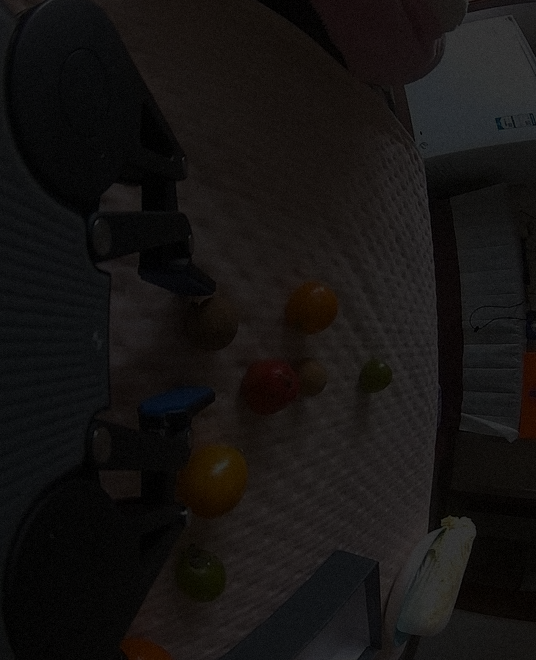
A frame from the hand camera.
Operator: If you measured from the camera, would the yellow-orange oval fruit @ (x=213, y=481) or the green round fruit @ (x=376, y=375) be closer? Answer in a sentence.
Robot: Comparing how far the yellow-orange oval fruit @ (x=213, y=481) and the green round fruit @ (x=376, y=375) are from the camera, the nearer is the yellow-orange oval fruit.
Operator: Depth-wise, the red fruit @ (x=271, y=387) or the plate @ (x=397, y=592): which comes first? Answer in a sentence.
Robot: In the depth comparison of the red fruit @ (x=271, y=387) and the plate @ (x=397, y=592), the closer one is the red fruit.
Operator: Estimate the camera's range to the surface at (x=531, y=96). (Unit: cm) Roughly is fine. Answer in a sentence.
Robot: In this image, the depth of the surface at (x=531, y=96) is roughly 95 cm.
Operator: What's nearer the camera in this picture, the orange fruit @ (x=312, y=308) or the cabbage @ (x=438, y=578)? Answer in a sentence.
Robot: Between the cabbage @ (x=438, y=578) and the orange fruit @ (x=312, y=308), the nearer to the camera turns out to be the orange fruit.
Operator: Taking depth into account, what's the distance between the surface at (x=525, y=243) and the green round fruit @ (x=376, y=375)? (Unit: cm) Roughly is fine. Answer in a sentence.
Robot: Measured point to point, the surface at (x=525, y=243) and the green round fruit @ (x=376, y=375) are 193 cm apart.
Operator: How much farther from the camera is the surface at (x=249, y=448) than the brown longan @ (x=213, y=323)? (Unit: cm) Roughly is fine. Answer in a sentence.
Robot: The camera's distance to the surface at (x=249, y=448) is greater than its distance to the brown longan @ (x=213, y=323) by 4 cm.
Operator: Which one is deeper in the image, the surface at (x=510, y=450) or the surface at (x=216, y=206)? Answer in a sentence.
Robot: Between the surface at (x=216, y=206) and the surface at (x=510, y=450), the object deeper in the scene is the surface at (x=510, y=450).
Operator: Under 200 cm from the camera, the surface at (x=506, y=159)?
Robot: Yes.
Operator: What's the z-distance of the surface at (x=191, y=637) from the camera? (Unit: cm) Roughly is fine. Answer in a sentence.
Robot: From where the picture was taken, the surface at (x=191, y=637) is about 15 cm away.
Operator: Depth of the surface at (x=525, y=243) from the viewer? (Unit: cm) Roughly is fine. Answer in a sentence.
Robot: The surface at (x=525, y=243) is at a depth of 156 cm.
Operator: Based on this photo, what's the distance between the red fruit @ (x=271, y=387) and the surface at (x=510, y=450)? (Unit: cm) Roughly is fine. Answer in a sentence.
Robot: Measured in 3D, the distance from the red fruit @ (x=271, y=387) to the surface at (x=510, y=450) is 207 cm.
